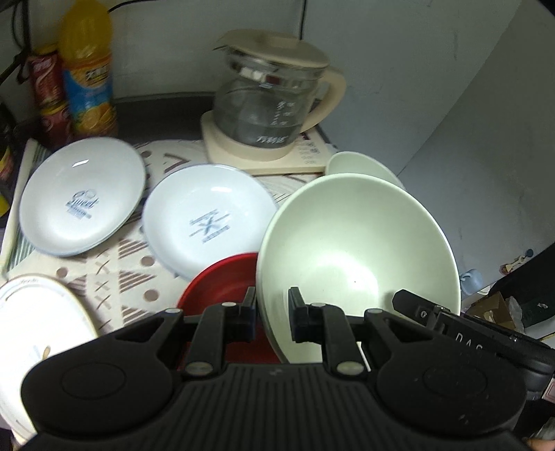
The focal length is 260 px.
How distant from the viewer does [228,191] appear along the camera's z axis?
345 mm

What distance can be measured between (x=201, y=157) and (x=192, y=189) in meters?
0.077

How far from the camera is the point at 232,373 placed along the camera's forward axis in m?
0.058

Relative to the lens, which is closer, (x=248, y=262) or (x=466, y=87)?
(x=248, y=262)

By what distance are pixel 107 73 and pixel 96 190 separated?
0.171m

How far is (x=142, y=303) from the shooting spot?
0.806 feet

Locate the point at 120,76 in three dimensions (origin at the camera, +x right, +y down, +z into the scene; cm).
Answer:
(-26.4, -26.5, 32.0)

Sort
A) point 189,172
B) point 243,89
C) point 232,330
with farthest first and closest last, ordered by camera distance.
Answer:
point 189,172 > point 243,89 > point 232,330

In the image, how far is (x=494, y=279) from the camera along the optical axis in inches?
24.29

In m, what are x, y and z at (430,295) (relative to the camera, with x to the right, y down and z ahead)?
(0.122, 0.049, 0.172)

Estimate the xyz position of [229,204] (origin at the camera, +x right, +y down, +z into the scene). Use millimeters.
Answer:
(-62, -37, 342)

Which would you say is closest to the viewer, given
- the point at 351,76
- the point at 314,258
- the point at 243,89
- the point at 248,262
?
the point at 314,258

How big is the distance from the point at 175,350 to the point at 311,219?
0.131 metres

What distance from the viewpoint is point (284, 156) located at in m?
0.402

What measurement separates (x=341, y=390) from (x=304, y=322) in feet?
0.183

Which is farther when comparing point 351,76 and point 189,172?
point 351,76

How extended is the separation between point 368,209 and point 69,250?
12.71 inches

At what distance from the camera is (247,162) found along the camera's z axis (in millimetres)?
371

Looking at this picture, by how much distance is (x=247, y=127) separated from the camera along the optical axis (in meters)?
0.325

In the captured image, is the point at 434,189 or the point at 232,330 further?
the point at 434,189

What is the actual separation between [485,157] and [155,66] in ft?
3.007

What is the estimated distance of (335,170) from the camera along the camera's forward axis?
368 millimetres

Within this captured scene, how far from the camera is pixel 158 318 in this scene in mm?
85
